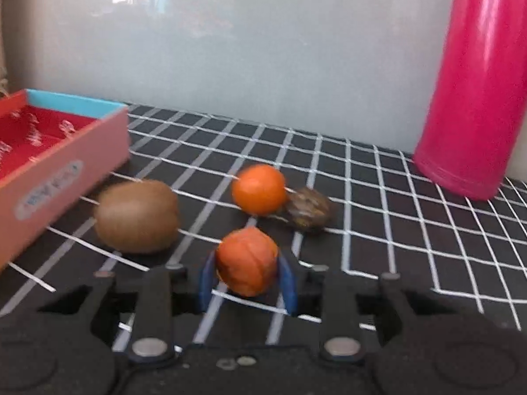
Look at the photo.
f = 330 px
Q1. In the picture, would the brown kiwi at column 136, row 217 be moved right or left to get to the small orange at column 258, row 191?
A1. right

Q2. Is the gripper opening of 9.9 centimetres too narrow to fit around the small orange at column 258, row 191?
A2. no

